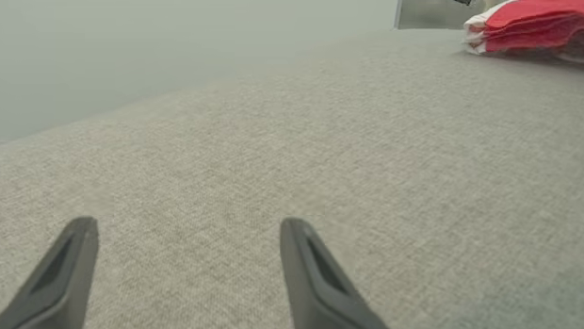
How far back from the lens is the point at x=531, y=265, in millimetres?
It's roughly 163 millimetres from the lens.

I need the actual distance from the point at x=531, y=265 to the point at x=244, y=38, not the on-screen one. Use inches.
Straight line: 30 inches.

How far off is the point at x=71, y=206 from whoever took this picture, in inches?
7 inches from the camera.

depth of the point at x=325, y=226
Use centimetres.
Roughly 17 centimetres.

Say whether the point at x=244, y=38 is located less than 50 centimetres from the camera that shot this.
Nope

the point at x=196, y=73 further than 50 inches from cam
Nope

